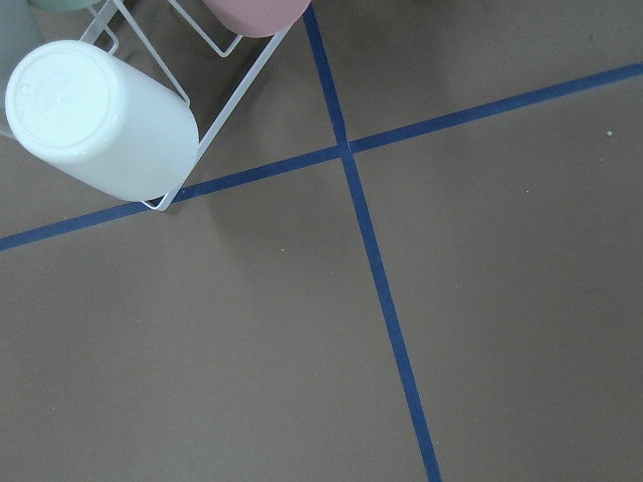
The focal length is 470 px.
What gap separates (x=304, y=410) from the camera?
36.0 cm

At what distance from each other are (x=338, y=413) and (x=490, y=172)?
0.718ft

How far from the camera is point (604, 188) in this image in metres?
0.35

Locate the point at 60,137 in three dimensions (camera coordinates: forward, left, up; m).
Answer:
(0.210, 0.118, 0.048)

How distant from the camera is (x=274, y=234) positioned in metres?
0.36

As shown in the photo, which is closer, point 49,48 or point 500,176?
point 49,48

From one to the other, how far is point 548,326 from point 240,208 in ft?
0.83

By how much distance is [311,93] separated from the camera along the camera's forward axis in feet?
1.21

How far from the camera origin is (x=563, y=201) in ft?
1.16

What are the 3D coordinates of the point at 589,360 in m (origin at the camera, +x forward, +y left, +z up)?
(0.350, -0.200, -0.088)

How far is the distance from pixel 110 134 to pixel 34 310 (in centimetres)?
23.1

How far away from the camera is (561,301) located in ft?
1.16

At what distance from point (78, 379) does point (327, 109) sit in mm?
290

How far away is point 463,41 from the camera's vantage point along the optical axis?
0.36 meters

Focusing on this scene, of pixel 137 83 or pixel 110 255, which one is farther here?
pixel 110 255

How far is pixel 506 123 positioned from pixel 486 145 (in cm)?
2.3

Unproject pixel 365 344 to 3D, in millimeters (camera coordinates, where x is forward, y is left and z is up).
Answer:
(359, -33, -78)

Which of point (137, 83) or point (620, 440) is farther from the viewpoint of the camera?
point (620, 440)

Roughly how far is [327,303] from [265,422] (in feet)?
0.34

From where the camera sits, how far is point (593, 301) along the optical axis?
351 millimetres

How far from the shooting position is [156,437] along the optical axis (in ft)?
1.20
